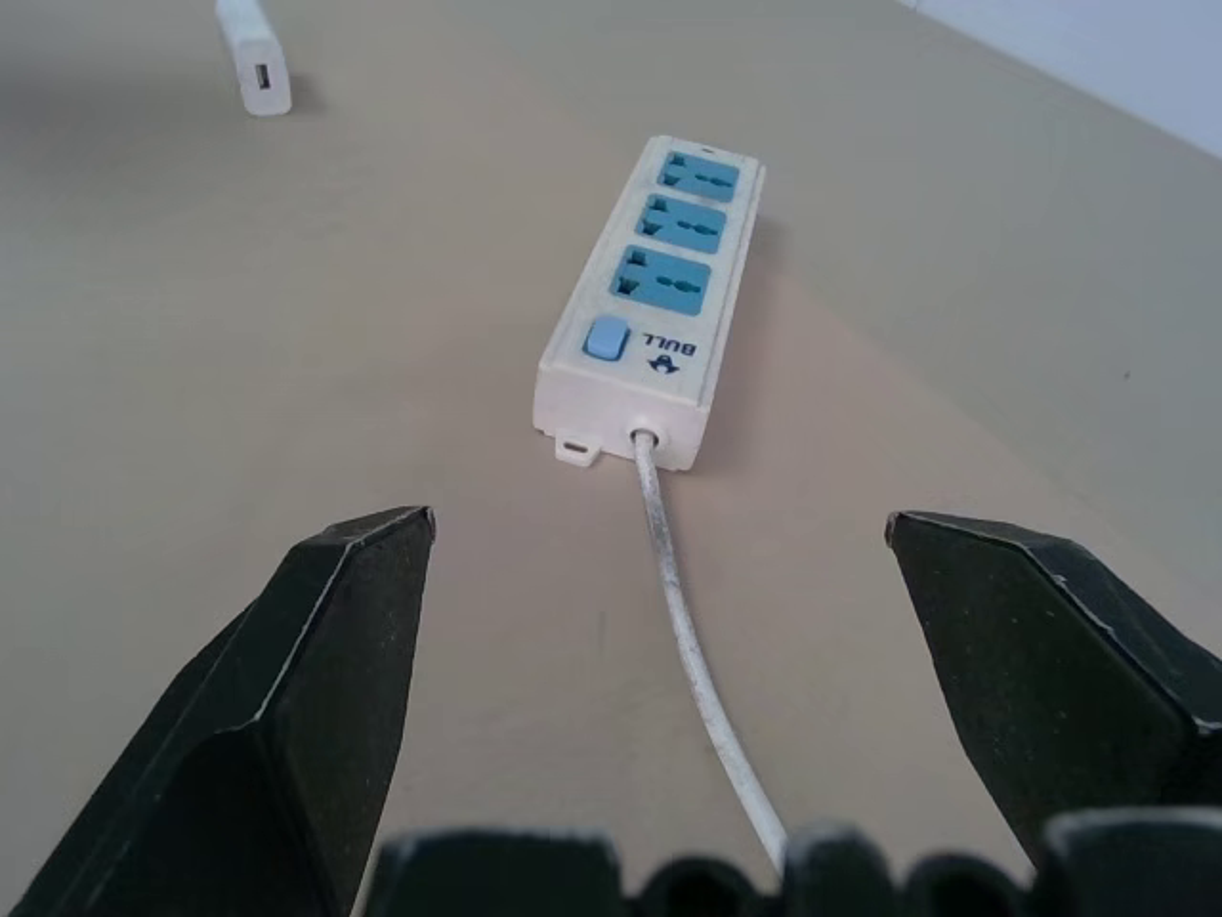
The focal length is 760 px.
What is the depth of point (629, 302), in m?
0.265
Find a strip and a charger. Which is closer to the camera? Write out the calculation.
Strip: at (650, 285), depth ≈ 27.3 cm
Charger: at (254, 54), depth ≈ 36.0 cm
Compare the depths: 27.3 < 36.0
Closer to the camera: strip
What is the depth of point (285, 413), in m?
0.270
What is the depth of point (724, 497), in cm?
27.6
